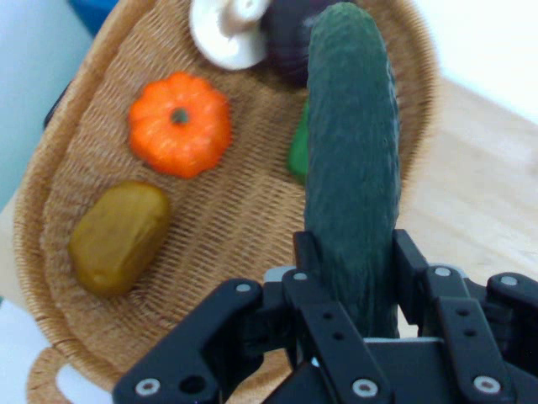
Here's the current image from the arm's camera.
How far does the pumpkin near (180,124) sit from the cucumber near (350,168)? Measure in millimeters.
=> around 244 mm
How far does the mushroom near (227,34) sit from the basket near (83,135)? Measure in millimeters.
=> around 141 mm
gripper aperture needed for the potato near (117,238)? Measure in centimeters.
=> around 6.2 cm
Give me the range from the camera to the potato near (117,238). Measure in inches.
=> around 14.9 in
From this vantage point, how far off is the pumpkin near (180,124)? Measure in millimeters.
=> around 387 mm
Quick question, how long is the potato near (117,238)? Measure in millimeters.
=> around 91 mm
